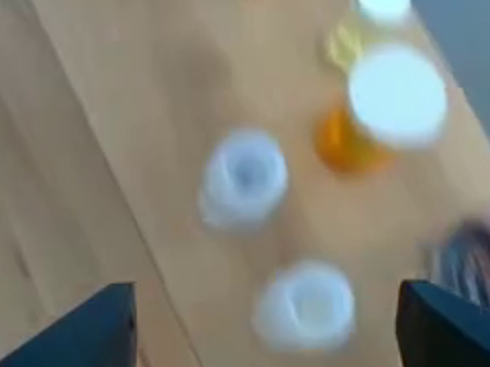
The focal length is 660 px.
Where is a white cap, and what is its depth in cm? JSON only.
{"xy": [395, 80], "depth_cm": 29.0}
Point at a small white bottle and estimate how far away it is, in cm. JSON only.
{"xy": [246, 176], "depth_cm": 27.7}
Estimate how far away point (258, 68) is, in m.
0.352
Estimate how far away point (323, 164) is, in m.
0.345
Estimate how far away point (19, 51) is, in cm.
48.9
